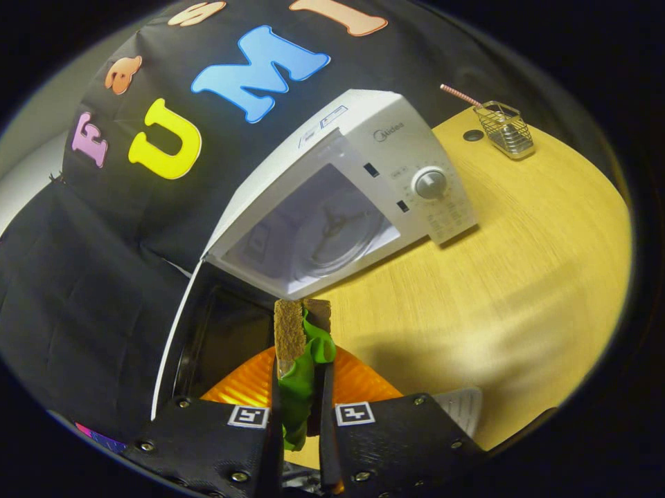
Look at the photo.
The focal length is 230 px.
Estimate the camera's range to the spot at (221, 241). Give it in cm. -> 32.6 cm, roughly.
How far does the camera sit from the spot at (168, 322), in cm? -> Roughly 79.0 cm.
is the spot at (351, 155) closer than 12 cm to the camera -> No
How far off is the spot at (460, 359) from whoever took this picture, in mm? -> Depth: 219 mm.
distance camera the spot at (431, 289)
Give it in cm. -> The spot at (431, 289) sits about 29.9 cm away.
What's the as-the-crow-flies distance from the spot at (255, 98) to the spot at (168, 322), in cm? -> 108.9 cm
